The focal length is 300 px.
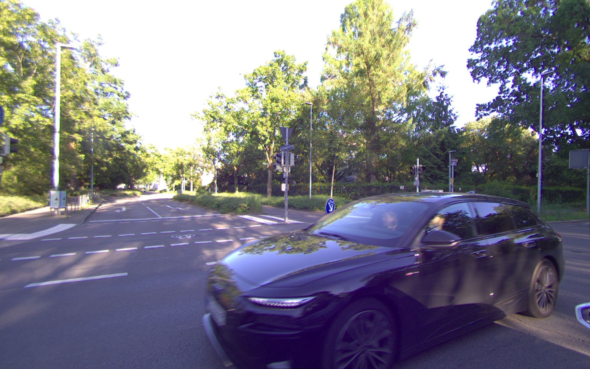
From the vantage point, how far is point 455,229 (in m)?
3.22

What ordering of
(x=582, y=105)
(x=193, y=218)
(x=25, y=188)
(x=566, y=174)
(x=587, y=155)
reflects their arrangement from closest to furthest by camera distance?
1. (x=193, y=218)
2. (x=587, y=155)
3. (x=582, y=105)
4. (x=25, y=188)
5. (x=566, y=174)

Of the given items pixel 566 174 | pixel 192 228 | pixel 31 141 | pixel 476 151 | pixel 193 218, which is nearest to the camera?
pixel 192 228

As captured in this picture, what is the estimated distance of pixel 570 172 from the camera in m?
49.9

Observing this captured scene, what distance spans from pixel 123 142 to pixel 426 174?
41.3 metres

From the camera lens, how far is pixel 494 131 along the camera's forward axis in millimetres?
23545

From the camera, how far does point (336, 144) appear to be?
2141 cm

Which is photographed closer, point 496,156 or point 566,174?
point 496,156

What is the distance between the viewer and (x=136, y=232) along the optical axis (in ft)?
35.8

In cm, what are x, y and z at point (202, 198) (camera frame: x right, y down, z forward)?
(-737, 88, 2351)

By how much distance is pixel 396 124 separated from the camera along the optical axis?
83.5 feet

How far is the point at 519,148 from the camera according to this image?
42.2 metres

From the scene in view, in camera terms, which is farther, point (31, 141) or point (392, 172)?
point (392, 172)

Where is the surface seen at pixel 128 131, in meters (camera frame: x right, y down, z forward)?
(-25.07, -7.84, 45.04)

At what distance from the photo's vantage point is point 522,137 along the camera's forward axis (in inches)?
1676

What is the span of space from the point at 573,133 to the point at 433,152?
11.2 metres

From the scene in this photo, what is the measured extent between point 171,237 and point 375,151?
2045 centimetres

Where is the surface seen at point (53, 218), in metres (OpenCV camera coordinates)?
(-11.02, 1.39, 13.66)

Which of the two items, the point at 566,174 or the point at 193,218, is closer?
the point at 193,218

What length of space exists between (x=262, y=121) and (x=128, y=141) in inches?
1273

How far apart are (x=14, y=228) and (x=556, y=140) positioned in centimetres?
3845

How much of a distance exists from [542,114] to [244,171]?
4169cm

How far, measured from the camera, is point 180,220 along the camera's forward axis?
14450mm
